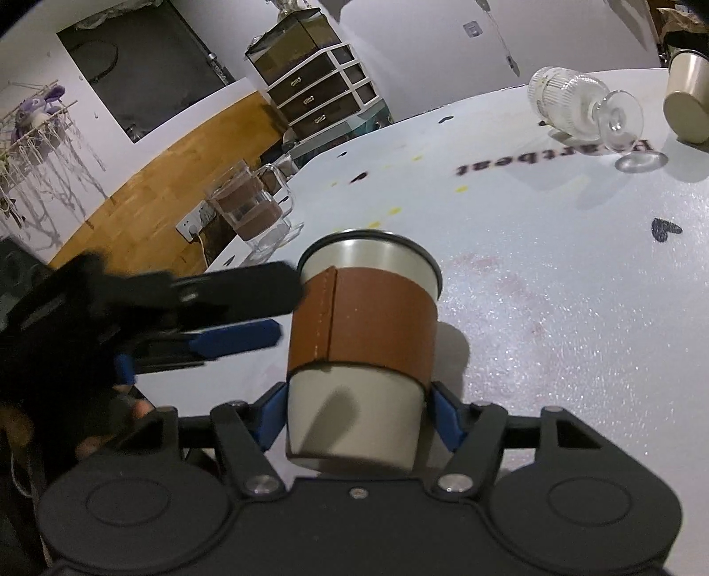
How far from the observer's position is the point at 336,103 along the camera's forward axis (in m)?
1.036

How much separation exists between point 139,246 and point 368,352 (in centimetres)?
118.0

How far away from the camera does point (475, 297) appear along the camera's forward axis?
19.7 centimetres

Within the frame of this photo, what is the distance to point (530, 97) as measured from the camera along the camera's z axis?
0.266 metres

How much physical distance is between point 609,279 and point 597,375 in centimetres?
6.3

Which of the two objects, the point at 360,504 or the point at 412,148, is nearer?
the point at 360,504

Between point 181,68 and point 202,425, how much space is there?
171.6 cm

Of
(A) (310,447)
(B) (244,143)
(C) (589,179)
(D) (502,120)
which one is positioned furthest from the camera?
(B) (244,143)

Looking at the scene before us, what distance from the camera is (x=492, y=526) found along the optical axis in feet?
0.141

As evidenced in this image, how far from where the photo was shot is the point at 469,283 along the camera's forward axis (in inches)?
8.21

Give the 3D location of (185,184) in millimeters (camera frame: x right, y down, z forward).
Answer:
(-683, -478, 1083)

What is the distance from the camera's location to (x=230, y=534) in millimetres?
42

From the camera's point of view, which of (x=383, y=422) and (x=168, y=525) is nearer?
(x=168, y=525)

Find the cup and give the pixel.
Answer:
(366, 337)

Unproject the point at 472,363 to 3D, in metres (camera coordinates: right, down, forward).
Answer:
(0.059, 0.030, 0.167)

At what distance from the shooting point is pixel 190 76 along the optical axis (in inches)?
43.64

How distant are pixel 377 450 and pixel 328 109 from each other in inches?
49.05

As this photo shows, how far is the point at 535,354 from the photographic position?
0.149 m

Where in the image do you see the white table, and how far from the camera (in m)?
[554,310], 0.158 m
